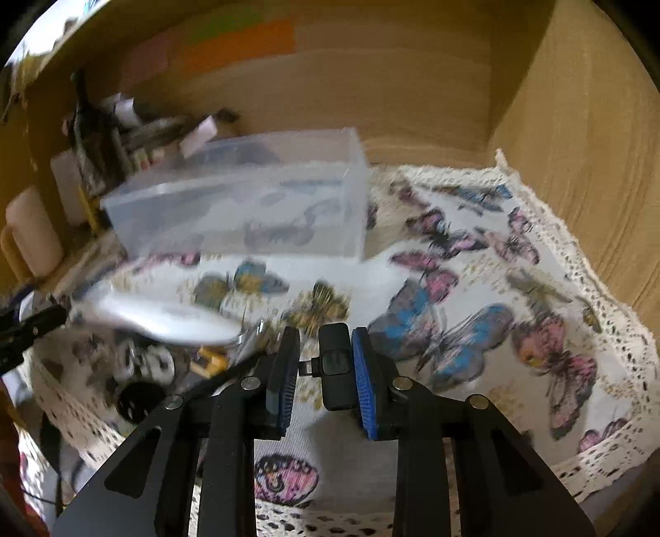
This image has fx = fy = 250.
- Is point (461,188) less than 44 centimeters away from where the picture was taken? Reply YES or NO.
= YES
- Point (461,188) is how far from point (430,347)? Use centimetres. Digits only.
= 25.6
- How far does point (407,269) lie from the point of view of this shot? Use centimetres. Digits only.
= 18.9
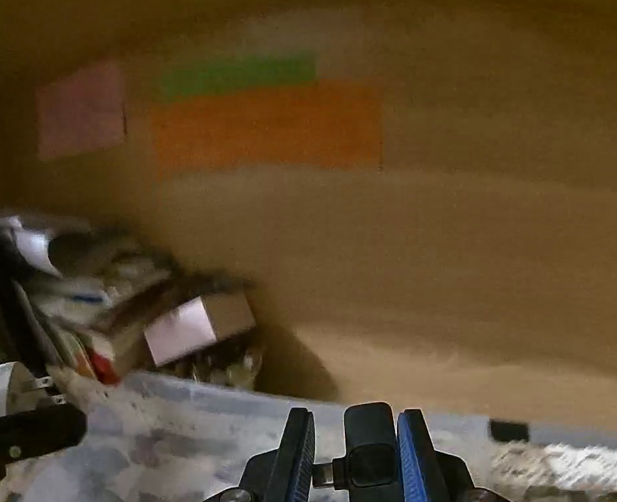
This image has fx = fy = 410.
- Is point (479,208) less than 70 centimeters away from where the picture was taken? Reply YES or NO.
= YES
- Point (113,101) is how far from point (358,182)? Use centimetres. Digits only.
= 25.2
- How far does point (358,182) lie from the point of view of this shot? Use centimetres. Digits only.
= 31.1
